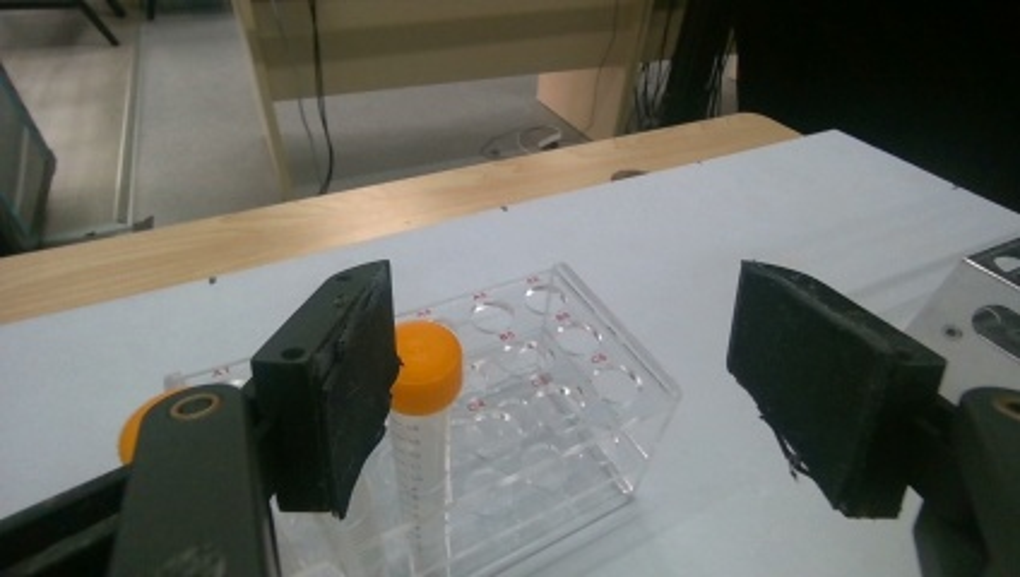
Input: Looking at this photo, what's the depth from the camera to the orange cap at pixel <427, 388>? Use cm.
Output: Looks like 11.6 cm.
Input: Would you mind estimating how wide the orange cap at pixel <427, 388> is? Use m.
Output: Around 0.013 m across.
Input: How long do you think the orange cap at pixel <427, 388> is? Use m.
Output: That's around 0.022 m.
